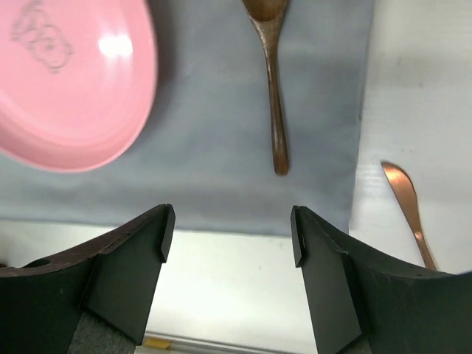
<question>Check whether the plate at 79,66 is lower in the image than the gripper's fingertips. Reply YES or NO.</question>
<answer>NO.</answer>
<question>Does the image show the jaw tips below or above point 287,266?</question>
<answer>Above.</answer>
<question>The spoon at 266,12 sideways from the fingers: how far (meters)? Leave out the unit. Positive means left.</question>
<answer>-0.020</answer>
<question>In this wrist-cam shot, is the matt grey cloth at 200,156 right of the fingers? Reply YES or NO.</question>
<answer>NO.</answer>
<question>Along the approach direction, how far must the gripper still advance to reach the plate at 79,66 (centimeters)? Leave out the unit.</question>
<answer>12.4</answer>
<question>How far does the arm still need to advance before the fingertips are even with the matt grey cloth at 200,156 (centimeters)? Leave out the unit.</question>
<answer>8.4</answer>
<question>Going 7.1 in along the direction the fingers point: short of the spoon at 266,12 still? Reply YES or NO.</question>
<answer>NO.</answer>
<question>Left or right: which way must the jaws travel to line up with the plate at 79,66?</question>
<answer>left</answer>
